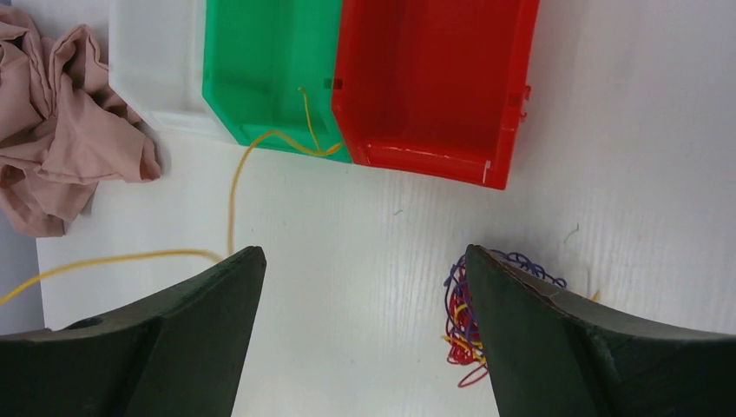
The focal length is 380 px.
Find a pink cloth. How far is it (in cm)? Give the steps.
Pixel: (72, 145)
Endpoints: (80, 25), (80, 211)
Apparent size = 211 - 25 = 186 px
Real size: about 23.4 cm
Depth = focal length * real size / apparent size = 380 * 23.4 / 186 = 47.8 cm
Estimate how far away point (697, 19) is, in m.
0.235
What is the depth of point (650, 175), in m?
0.254
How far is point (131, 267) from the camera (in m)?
0.497
